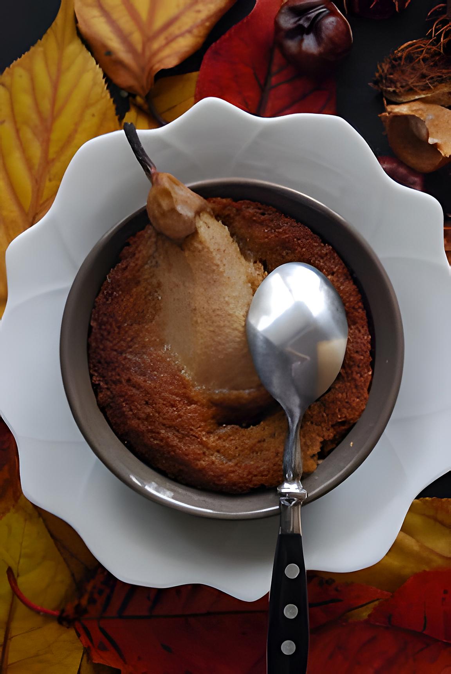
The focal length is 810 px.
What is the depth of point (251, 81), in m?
0.31
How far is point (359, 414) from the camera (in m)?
0.28
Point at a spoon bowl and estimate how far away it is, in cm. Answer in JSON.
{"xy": [296, 334], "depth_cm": 27.9}
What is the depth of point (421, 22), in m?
0.32
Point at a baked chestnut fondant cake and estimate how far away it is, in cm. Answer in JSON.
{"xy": [204, 341], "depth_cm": 27.6}
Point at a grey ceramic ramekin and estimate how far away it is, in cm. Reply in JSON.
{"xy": [340, 453], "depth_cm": 28.0}
